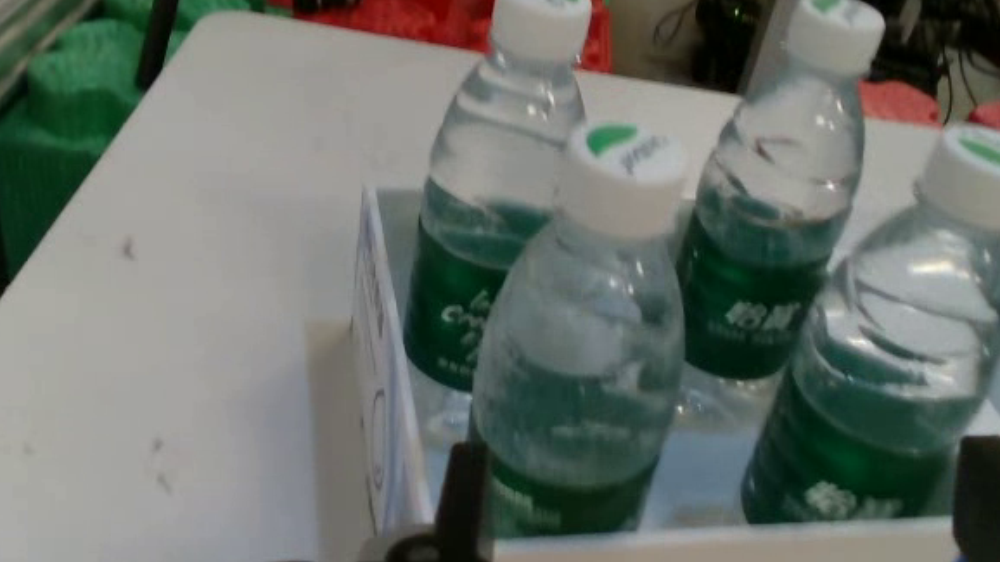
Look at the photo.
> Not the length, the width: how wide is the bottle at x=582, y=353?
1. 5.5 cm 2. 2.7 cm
1
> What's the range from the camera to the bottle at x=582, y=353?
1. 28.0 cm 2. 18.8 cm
1
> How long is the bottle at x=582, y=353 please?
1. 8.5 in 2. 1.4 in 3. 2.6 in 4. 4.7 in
4
